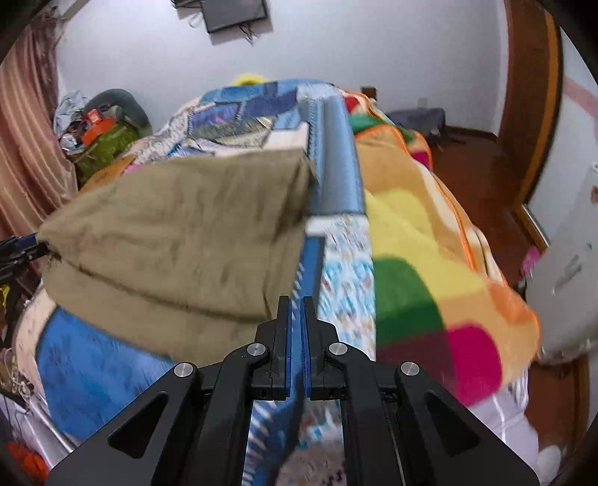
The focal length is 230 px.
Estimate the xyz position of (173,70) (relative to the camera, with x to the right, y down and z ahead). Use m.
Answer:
(-0.843, -1.260, 1.112)

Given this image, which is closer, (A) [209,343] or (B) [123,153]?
(A) [209,343]

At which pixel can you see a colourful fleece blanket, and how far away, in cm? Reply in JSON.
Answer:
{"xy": [441, 254], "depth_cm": 21.9}

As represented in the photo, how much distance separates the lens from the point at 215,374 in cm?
6.7

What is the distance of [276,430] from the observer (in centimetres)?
11.2

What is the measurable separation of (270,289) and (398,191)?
21.0cm

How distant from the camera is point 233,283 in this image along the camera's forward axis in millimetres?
188

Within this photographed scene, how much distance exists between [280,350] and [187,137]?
0.54 meters

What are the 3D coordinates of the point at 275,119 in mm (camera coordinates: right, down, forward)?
(-39, -299, 480)

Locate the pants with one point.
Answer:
(179, 239)

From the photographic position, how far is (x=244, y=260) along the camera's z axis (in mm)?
207

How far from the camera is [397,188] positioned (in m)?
0.28

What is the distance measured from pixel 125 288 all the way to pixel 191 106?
2.634 feet

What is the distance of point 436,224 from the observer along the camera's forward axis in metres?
0.24

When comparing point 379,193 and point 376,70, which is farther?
point 376,70

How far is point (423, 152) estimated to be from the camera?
13.22 inches

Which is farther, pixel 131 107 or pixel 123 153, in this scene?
pixel 131 107

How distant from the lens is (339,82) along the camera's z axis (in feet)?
4.15

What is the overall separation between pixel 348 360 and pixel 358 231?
0.18m
